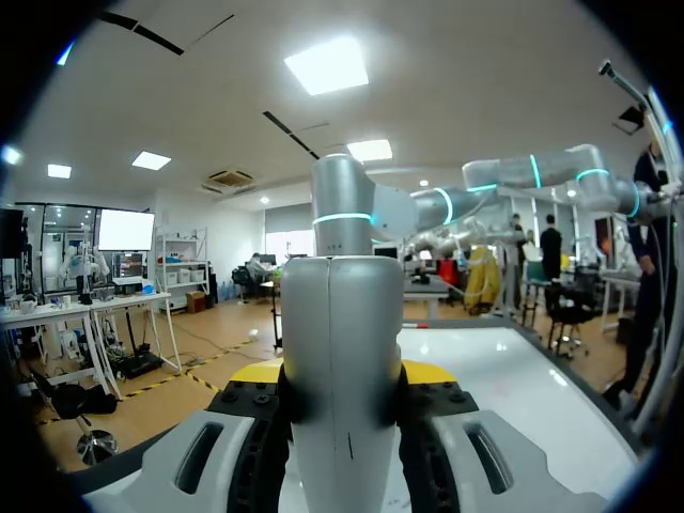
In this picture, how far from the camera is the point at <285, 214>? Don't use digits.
eighteen feet
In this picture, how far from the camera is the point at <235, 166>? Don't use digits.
eleven feet
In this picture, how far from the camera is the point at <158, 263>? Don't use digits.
eleven feet
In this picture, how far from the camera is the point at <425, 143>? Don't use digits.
nine feet
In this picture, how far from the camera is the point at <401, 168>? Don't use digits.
twelve feet
